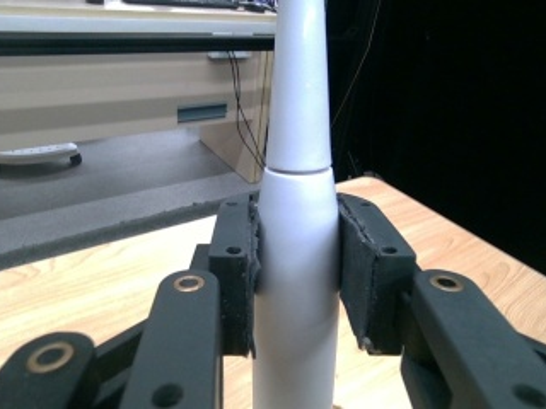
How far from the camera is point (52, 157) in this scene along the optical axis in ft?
5.027

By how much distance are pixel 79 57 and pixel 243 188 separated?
0.814 m

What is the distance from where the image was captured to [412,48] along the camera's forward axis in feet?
3.918

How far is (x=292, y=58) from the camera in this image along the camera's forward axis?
88 millimetres

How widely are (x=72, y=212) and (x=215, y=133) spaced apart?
787 mm

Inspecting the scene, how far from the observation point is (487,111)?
1.034 m

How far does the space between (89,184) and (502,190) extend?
1483mm

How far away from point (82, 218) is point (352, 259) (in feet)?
4.696

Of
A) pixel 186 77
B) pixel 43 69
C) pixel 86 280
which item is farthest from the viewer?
pixel 186 77

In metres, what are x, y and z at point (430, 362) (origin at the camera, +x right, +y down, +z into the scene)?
(0.029, 0.029, 0.069)

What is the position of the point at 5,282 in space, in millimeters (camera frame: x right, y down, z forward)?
(-253, 74, 337)

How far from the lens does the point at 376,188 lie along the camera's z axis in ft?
1.933

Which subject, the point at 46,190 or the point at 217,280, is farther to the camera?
the point at 46,190

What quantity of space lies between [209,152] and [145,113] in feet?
2.106

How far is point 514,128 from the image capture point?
98.5 centimetres

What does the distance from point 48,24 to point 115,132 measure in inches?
18.73

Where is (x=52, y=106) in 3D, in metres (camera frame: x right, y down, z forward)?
(-0.681, -0.302, 1.105)

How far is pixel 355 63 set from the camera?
1274 mm

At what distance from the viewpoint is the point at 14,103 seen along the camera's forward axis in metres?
1.044

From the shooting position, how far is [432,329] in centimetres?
6.4

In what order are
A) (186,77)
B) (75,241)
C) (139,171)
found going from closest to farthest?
(75,241), (186,77), (139,171)

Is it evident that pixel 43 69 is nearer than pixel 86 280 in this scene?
No
